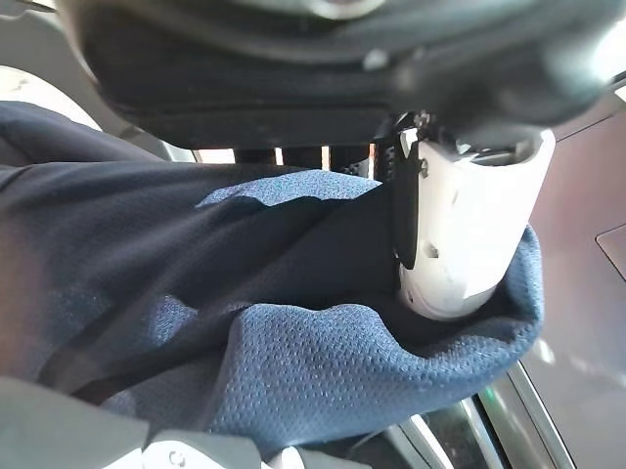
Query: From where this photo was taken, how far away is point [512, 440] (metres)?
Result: Around 0.217 metres
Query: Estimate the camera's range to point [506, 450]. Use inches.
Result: Around 8.5 inches
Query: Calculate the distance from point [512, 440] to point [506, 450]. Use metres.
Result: Around 0.008 metres
